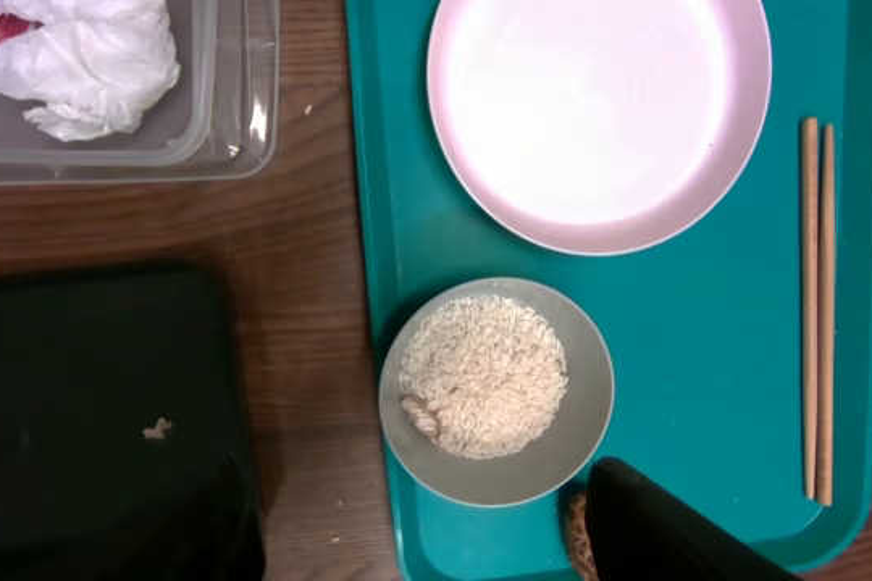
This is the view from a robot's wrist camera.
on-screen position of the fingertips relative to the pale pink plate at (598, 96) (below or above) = Below.
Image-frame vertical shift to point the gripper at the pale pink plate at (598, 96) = Up.
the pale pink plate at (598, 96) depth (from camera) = 29.2 centimetres.
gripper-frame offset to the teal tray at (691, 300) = Right: 16.6 centimetres; down: 7.2 centimetres; forward: 21.1 centimetres.
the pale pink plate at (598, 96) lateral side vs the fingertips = Right.
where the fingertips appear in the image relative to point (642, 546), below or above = Above.
